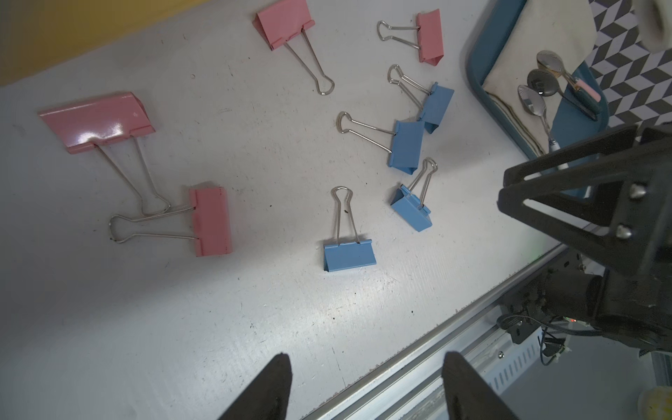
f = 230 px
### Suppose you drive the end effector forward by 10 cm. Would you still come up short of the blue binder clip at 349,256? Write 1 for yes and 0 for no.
1

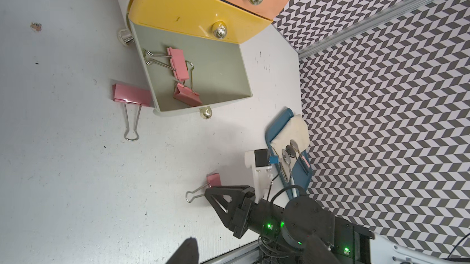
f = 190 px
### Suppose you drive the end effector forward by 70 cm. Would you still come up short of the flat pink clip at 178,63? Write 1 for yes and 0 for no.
0

